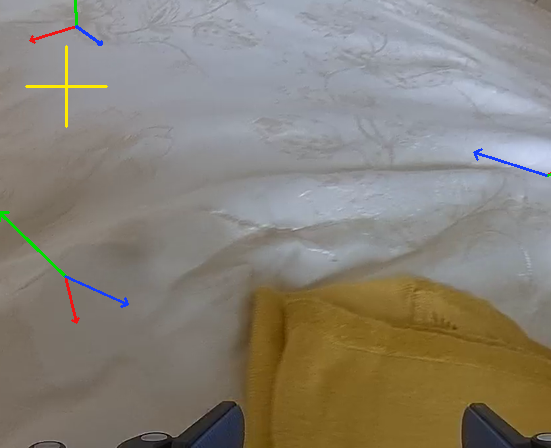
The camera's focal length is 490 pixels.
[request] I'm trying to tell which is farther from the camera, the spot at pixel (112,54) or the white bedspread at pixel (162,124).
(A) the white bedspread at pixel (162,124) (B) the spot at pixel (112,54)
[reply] (B) the spot at pixel (112,54)
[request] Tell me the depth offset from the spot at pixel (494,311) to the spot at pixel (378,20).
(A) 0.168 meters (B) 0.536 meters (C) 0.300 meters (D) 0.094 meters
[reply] (C) 0.300 meters
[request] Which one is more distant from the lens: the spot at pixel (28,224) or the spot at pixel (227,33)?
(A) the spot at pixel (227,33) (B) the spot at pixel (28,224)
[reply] (A) the spot at pixel (227,33)
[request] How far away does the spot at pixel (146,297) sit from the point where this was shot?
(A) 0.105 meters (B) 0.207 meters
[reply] (B) 0.207 meters
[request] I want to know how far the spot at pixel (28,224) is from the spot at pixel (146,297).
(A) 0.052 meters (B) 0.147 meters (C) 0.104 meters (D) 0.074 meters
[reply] (D) 0.074 meters
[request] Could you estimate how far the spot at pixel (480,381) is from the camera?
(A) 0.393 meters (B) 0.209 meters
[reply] (B) 0.209 meters
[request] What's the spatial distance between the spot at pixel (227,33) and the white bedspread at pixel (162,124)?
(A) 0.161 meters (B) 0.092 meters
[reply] (A) 0.161 meters
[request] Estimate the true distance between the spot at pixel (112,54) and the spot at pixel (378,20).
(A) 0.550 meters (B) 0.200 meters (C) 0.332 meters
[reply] (C) 0.332 meters
